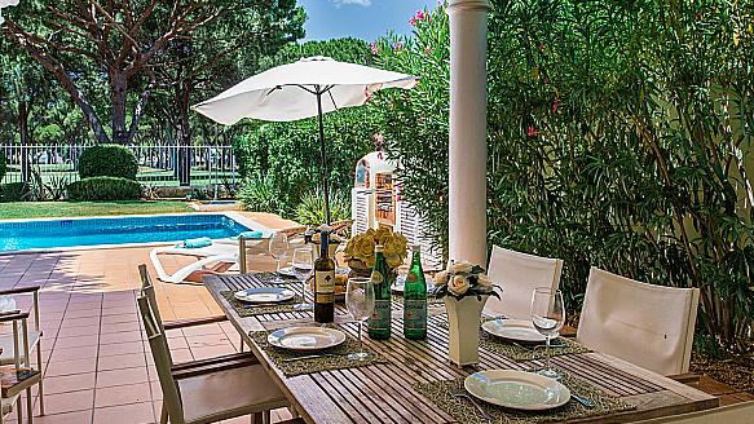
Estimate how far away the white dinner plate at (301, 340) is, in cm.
202.7
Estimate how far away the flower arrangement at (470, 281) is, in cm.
183.9
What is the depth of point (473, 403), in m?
1.561
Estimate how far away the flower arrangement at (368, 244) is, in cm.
227.7
